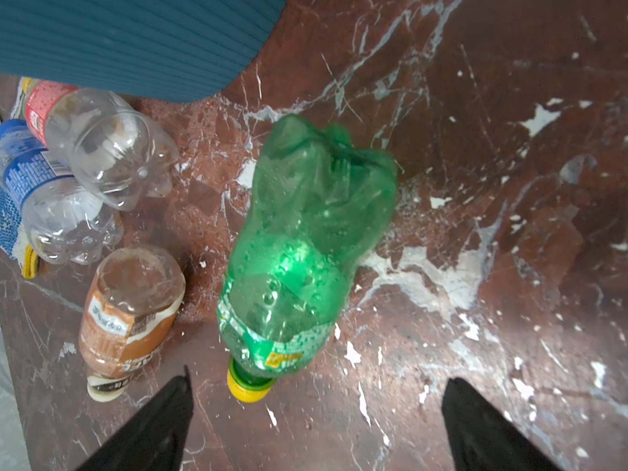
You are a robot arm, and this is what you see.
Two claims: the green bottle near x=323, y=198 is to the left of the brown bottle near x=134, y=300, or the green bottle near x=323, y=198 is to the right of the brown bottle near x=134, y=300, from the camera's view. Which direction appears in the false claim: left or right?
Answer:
left
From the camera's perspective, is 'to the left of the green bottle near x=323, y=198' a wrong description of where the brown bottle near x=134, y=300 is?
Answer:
no
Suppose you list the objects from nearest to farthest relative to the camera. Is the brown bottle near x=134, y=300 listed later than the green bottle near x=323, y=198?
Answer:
yes
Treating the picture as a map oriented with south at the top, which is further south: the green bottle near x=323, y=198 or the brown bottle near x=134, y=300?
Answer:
the green bottle
